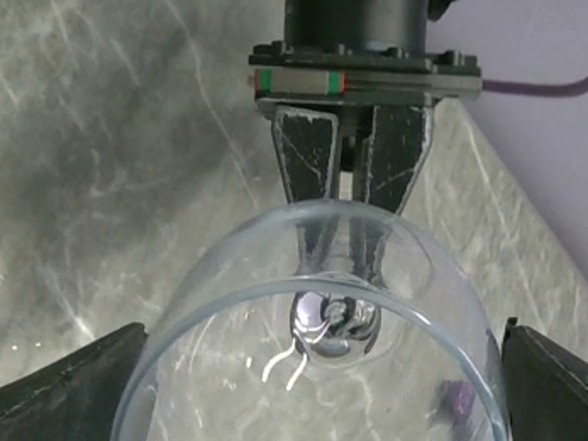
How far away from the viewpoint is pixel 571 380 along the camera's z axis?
0.10m

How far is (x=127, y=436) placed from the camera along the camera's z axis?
11.2 cm

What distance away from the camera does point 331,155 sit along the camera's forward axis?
0.23 m

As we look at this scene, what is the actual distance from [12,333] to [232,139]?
0.17 m

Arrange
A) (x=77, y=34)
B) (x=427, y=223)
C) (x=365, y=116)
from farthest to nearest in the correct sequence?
(x=427, y=223) > (x=77, y=34) > (x=365, y=116)

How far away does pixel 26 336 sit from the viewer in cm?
32.5

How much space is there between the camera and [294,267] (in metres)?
0.12

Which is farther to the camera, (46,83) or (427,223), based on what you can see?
(427,223)

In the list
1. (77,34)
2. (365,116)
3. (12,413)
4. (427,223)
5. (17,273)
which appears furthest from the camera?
(427,223)

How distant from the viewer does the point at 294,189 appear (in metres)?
0.23

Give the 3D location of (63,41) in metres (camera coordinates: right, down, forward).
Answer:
(-0.116, -0.090, 0.352)

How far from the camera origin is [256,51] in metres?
0.24

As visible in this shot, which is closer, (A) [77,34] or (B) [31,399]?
(B) [31,399]

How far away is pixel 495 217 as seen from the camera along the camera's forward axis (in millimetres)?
585

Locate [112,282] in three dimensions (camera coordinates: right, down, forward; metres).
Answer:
(-0.094, 0.033, 0.355)

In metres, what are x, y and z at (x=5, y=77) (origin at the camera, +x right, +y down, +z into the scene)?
(-0.137, -0.068, 0.333)

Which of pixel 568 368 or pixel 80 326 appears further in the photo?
pixel 80 326

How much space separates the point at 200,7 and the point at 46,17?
0.09 metres

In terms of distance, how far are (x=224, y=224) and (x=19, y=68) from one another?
136 millimetres

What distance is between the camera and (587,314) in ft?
2.24

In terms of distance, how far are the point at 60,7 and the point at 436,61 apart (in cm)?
21.1

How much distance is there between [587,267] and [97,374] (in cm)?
70.2

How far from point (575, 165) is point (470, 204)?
5.01 inches
